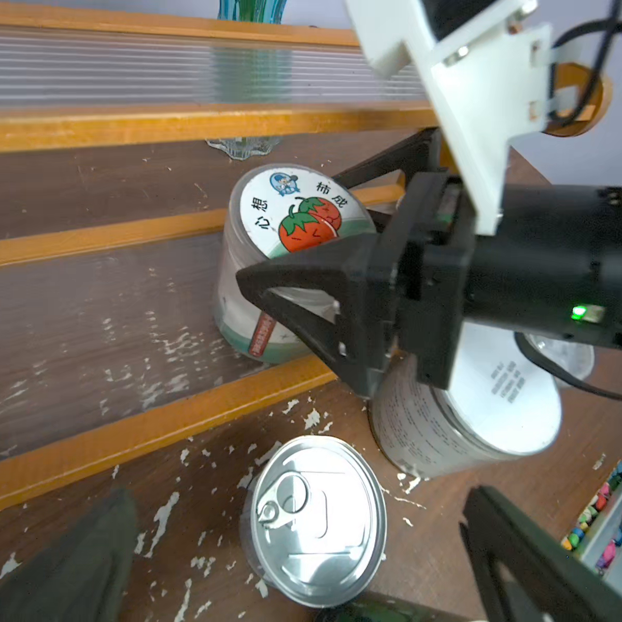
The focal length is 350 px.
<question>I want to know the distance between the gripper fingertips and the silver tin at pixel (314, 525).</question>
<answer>roughly 10.5 centimeters</answer>
